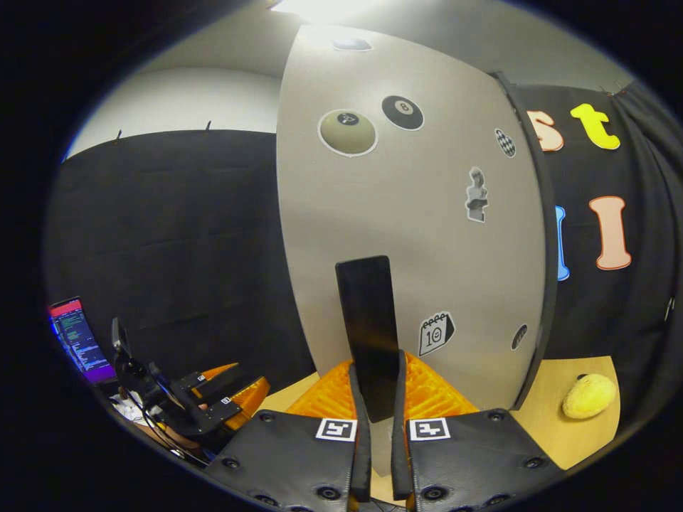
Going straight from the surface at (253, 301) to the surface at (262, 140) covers 92 cm.
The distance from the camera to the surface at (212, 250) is 94 cm.
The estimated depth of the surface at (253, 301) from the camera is 100 cm.
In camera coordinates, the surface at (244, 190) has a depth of 99 cm.
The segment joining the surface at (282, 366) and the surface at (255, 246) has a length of 70 cm.
